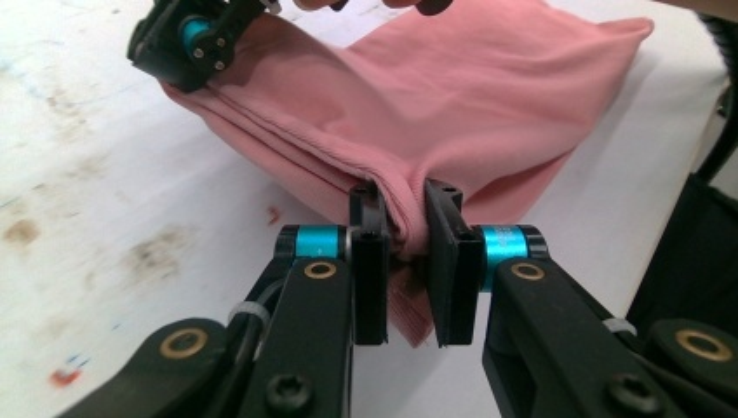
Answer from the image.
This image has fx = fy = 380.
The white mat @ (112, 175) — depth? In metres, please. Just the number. 0.198
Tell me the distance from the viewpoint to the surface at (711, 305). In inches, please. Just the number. 11.3
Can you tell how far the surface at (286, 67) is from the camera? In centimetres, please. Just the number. 15.7
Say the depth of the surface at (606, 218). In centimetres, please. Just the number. 19.2
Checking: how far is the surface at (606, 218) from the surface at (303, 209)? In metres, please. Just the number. 0.154
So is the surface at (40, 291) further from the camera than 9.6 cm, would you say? yes
